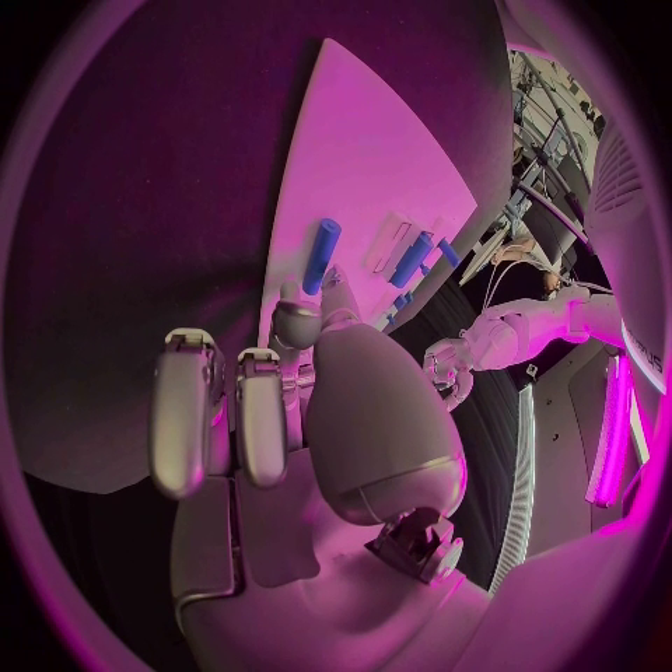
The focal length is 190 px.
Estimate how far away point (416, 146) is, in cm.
10.8
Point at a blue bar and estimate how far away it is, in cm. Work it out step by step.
Position in the image: (319, 254)
Opposite edges: (308, 292), (332, 221)
Span in the image = √((332 − 308)² + (292 − 221)²) = 75 px
True span ≈ 4.8 cm
Depth = focal length × true span ÷ span in the image = 190 × 4.8 ÷ 75 = 12.2 cm
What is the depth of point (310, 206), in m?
0.104
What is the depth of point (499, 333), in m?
0.284
